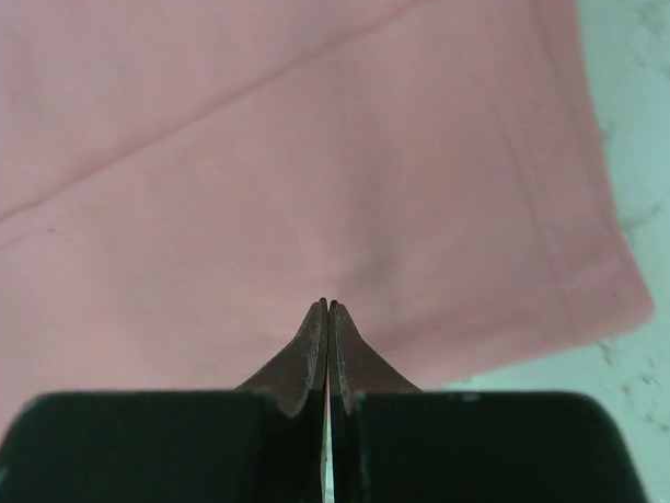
the surface at 447,24 depth:
15 cm
the surface at 568,87 depth:
16 cm
measured depth of the surface at 291,59:
16 cm
